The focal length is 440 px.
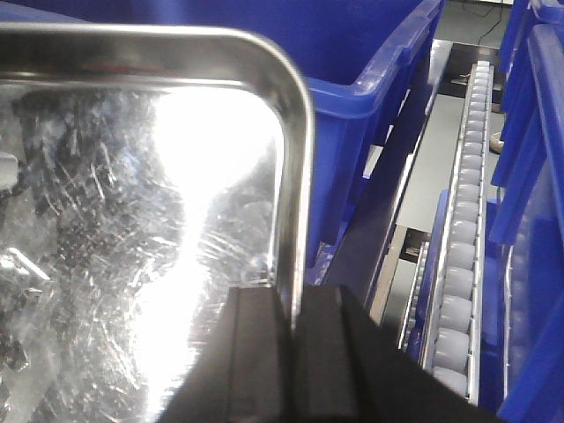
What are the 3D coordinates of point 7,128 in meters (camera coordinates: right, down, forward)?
(-0.112, -0.028, 0.179)

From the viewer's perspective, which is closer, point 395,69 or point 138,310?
point 138,310

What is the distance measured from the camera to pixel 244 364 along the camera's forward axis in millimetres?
87

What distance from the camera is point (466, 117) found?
0.71 m

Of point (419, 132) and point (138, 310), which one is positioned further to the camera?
point (419, 132)

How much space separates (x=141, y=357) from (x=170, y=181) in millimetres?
65

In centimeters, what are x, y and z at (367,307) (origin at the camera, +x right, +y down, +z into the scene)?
(6.5, 8.5, 33.5)

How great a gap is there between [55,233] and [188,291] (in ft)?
0.20

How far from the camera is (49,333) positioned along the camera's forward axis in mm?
167

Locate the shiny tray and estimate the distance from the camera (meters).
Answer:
[133,221], 0.166 meters

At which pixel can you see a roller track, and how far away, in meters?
[458, 265], 0.432 meters

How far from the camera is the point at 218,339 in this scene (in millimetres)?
95

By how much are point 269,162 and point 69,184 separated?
8.2cm

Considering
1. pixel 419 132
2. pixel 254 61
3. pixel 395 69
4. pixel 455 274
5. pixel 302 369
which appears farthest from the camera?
pixel 419 132

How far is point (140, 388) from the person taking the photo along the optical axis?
0.509 feet

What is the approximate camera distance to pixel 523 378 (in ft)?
0.75

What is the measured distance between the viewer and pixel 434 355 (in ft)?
1.18

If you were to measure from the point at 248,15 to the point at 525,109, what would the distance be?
1.289ft

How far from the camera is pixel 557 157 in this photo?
213 millimetres

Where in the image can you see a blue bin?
(370, 53)
